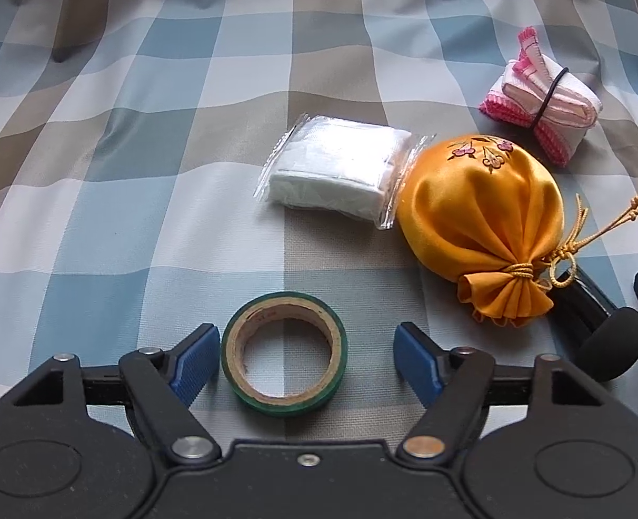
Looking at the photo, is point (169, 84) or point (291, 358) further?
point (169, 84)

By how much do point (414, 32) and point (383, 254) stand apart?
0.228 metres

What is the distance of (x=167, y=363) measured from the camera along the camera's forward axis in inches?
4.13

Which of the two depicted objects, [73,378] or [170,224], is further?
[170,224]

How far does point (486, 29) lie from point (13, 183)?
0.411m

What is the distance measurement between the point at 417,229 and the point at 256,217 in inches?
3.11

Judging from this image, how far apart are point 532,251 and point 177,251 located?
0.161 metres

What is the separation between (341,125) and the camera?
0.628 ft

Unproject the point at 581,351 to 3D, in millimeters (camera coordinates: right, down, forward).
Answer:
(118, 43, 145)

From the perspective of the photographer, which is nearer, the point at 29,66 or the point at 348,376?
the point at 348,376

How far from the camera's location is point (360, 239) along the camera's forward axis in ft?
0.616

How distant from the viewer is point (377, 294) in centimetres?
17.4

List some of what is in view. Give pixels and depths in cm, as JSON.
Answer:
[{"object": "banded pink-edged cloth", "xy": [538, 98], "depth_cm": 19.5}, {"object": "checked cloth", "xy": [96, 159], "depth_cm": 21.4}, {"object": "green tape roll", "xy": [284, 352], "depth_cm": 15.9}, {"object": "orange satin pouch", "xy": [480, 222], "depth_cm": 15.0}]

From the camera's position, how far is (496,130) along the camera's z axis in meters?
0.237

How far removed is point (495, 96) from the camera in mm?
219

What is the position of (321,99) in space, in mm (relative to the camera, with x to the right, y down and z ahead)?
(2, -103, 240)

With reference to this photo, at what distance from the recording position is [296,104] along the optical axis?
0.771 ft

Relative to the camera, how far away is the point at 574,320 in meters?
0.153
